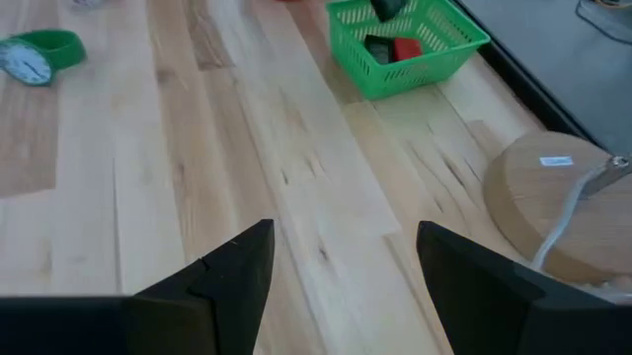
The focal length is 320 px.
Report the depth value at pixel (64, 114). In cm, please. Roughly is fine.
That's 30 cm.

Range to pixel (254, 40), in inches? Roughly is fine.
Somewhere near 15 in.

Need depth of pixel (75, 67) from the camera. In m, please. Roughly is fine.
I'd say 0.33 m.

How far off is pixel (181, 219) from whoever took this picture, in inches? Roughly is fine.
That's 10 in.

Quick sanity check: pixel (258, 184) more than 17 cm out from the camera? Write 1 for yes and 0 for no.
1

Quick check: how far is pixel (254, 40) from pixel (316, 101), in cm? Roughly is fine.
I get 12 cm.

